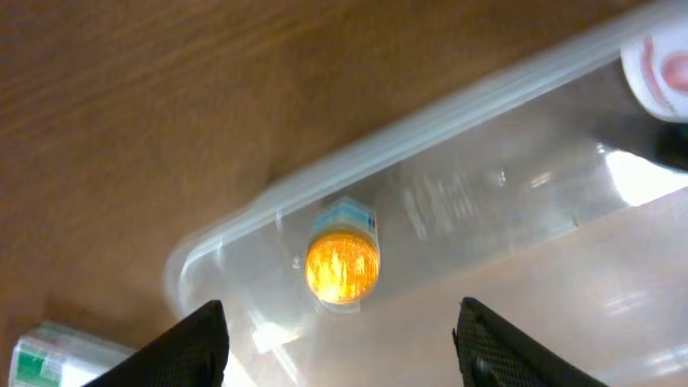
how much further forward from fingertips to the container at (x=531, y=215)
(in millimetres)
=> About 128 mm
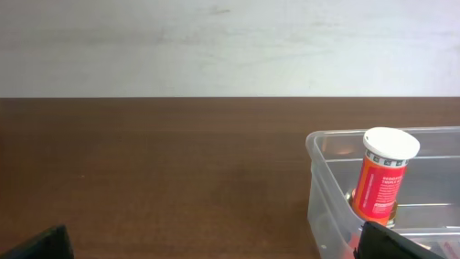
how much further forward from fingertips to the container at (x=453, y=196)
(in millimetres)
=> About 197 mm
